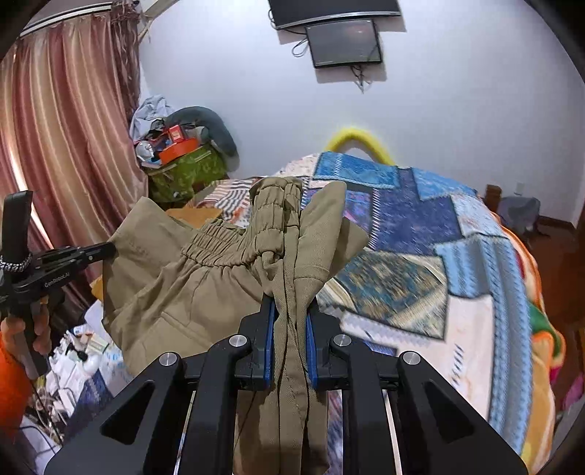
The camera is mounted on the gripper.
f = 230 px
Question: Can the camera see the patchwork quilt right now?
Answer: Yep.

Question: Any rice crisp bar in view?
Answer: Nope.

